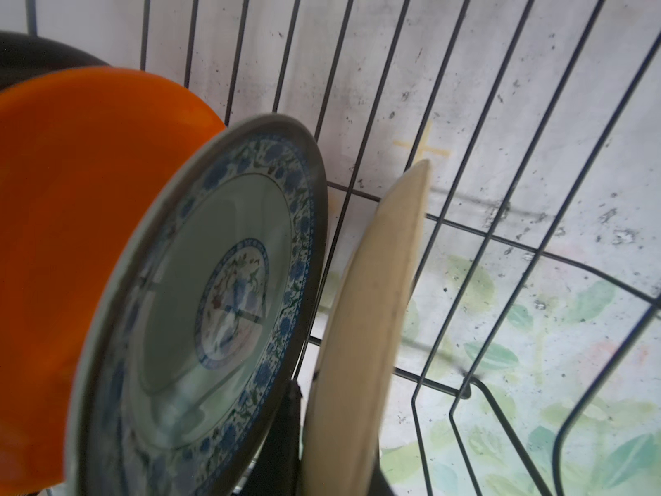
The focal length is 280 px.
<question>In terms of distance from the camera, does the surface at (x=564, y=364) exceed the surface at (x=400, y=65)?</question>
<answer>Yes.</answer>
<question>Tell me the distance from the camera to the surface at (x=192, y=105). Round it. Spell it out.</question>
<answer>Five inches.</answer>
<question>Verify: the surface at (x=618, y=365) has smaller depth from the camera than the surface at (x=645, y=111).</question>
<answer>No.</answer>
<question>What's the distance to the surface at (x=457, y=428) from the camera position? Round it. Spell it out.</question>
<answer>Nine inches.</answer>
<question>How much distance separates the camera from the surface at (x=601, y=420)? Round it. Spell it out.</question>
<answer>Eight inches.</answer>
